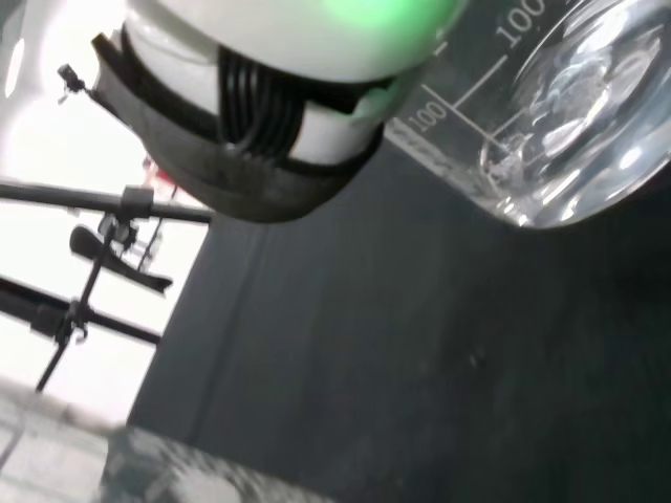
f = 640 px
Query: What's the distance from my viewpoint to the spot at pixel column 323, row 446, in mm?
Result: Approximately 193mm.
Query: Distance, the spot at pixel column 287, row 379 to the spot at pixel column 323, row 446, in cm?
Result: Approximately 5.6cm.
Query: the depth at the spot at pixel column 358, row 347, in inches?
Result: Approximately 8.1in.
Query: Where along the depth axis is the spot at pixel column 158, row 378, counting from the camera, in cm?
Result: Approximately 48.2cm.
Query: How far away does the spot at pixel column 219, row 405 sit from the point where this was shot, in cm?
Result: Approximately 31.1cm.
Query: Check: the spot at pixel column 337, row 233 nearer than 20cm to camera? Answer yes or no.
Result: No.
